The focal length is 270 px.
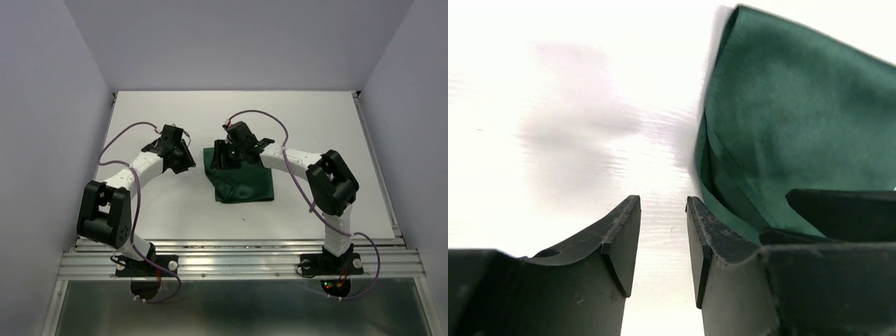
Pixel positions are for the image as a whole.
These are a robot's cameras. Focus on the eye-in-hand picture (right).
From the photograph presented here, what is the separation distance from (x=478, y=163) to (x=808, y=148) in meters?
0.260

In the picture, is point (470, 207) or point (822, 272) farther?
point (470, 207)

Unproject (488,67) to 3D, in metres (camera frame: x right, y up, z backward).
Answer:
(-0.101, 0.057, -0.148)

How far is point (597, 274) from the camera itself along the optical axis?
0.076 metres

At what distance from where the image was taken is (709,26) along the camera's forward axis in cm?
18.0

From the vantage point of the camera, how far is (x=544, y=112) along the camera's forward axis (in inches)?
6.54

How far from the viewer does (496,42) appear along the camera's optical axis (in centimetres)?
14.5

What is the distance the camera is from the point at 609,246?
87 millimetres

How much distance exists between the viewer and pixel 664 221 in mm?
232

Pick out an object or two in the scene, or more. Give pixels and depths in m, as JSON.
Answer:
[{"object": "napkin", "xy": [798, 119], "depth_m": 0.235}]

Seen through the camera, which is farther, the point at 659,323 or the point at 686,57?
the point at 659,323

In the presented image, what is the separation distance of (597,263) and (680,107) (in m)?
0.142

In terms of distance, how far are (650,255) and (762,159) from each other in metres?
0.130

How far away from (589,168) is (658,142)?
2.05 inches

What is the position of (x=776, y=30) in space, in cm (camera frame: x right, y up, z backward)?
(7.3, 10.0, -19.3)

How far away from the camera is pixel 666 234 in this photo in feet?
0.784

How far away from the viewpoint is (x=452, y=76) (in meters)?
0.144

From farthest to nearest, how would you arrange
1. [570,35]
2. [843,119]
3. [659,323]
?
1. [659,323]
2. [843,119]
3. [570,35]
